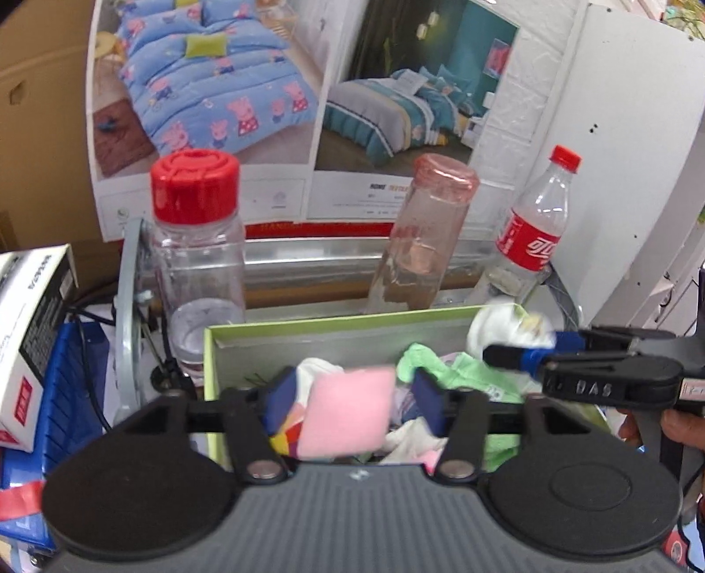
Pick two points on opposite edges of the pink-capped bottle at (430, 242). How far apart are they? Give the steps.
Physical size ≈ 5.6 cm
Edge pixels: (391, 229), (453, 251)
Size in pixels = √((453 - 391)² + (251 - 229)²) = 66 px
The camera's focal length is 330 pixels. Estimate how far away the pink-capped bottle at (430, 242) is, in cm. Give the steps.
Depth = focal length × physical size / size in pixels = 330 × 5.6 / 66 = 28.0 cm
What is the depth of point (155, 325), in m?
0.28
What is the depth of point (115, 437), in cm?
5.7
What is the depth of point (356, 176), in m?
0.33
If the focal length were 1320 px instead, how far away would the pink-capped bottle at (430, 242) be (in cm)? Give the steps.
Depth = focal length × physical size / size in pixels = 1320 × 5.6 / 66 = 112.0 cm
